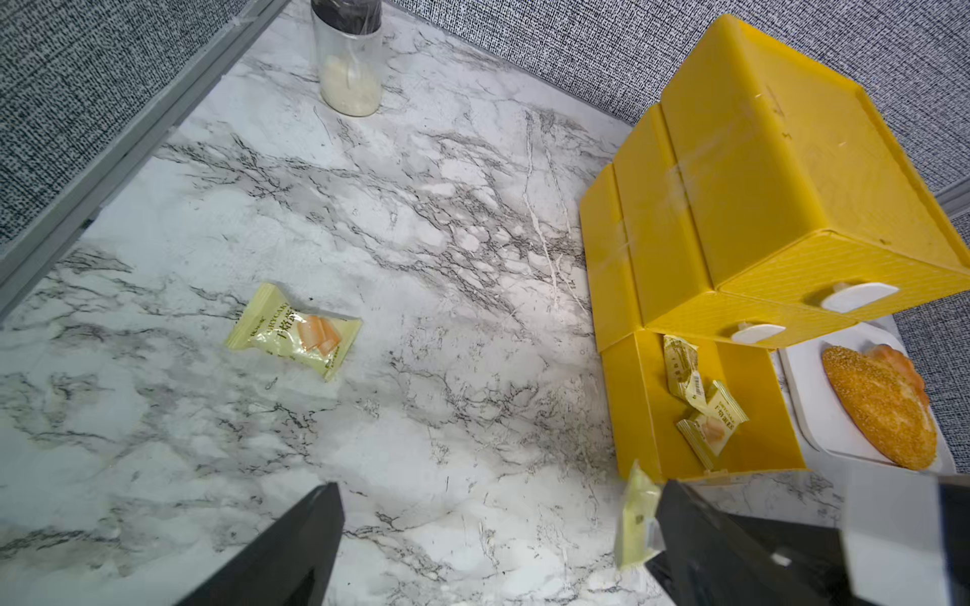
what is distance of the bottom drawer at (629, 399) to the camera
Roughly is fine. Approximately 13 inches
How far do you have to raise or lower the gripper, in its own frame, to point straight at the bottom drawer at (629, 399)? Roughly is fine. Down 5 inches
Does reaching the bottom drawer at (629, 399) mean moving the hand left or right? Right
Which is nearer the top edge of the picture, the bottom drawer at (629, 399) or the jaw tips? The bottom drawer at (629, 399)
